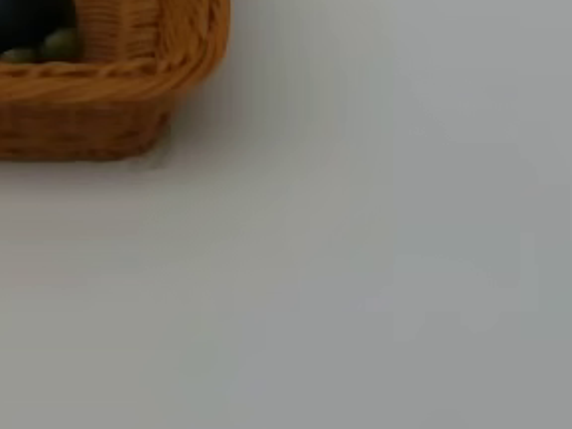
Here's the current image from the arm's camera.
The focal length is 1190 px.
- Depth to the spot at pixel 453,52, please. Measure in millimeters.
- 614 mm
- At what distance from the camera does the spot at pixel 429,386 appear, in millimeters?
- 457 mm
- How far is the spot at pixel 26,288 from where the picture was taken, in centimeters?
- 49.0 cm
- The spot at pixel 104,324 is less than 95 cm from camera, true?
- yes
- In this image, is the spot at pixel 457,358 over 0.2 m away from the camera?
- yes
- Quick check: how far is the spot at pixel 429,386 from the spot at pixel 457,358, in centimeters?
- 1.9 cm
